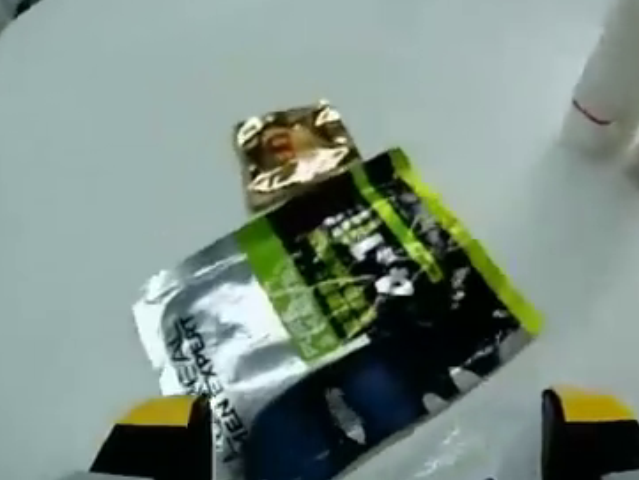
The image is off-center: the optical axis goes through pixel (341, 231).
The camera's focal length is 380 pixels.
### Where would the gold packet be in the camera's coordinate system (x right, y up, z forward)? Give x, y, z in centimetres.
-4.0, 4.7, 19.9

